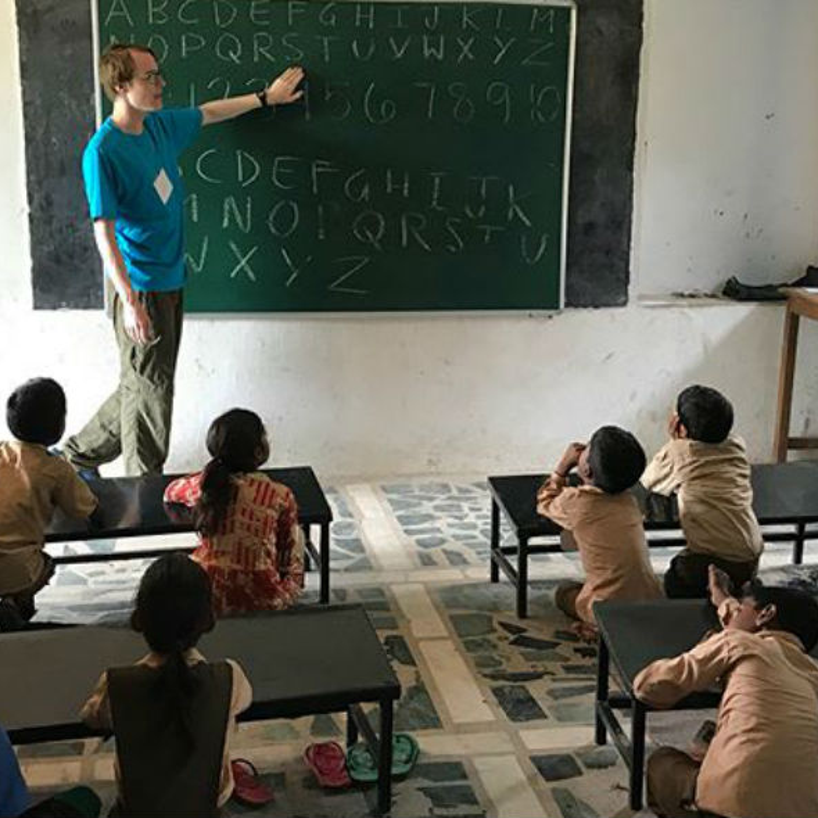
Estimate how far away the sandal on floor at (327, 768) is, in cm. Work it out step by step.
Edge pixels: (330, 741), (330, 789)
Physical size ≈ 11.2 cm
Apparent size = 789 − 741 = 48 px
Focal length ≈ 1270 px
Distance from the camera = focal length × physical size ÷ apparent size = 1270 × 11.2 ÷ 48 = 296.3 cm
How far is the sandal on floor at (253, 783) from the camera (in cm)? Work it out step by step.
Edge pixels: (234, 758), (264, 805)
Physical size ≈ 12.5 cm
Apparent size = √((264 − 234)² + (805 − 758)²) = 56 px
Distance from the camera = focal length × physical size ÷ apparent size = 1270 × 12.5 ÷ 56 = 283.5 cm
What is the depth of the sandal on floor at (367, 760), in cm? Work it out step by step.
Edge pixels: (347, 767), (420, 749)
Physical size ≈ 17.7 cm
Apparent size = √((420 − 347)² + (767 − 749)²) = 75 px
Distance from the camera = focal length × physical size ÷ apparent size = 1270 × 17.7 ÷ 75 = 299.7 cm
